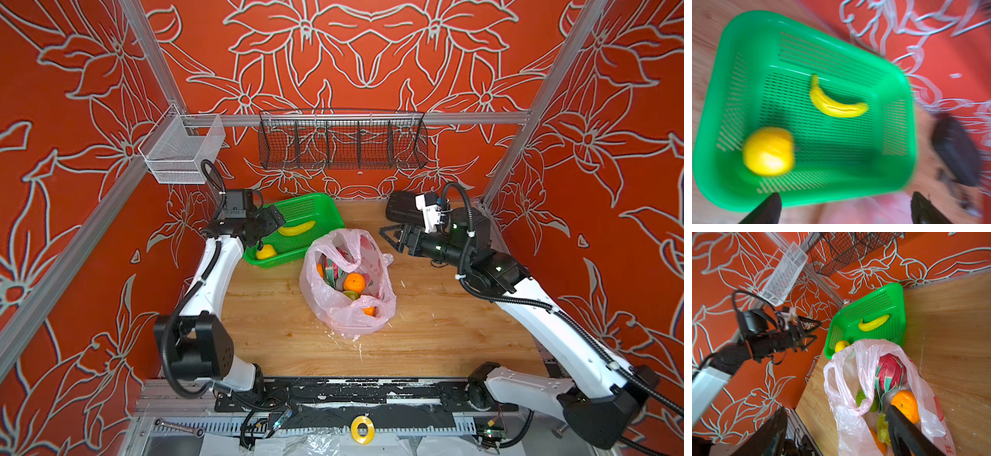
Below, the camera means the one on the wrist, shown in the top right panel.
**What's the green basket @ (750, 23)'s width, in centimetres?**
roughly 27.1 cm

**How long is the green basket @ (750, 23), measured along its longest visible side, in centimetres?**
It measures roughly 38.9 cm.

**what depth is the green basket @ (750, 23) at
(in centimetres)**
About 20.1 cm from the camera.

